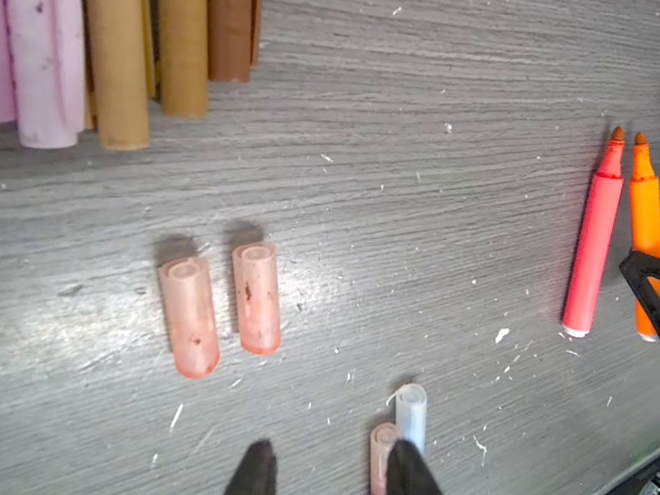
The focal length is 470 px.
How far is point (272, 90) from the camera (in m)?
0.156
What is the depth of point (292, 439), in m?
0.206
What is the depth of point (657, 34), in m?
0.264
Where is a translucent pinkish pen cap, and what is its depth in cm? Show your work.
Pixel: (184, 278)
Endpoints: (182, 258), (199, 378)
Apparent span = sqrt((199 - 182)^2 + (378 - 258)^2) = 121 px
Physical span: about 3.8 cm
Depth = focal length * physical span / apparent span = 470 * 3.8 / 121 = 14.8 cm
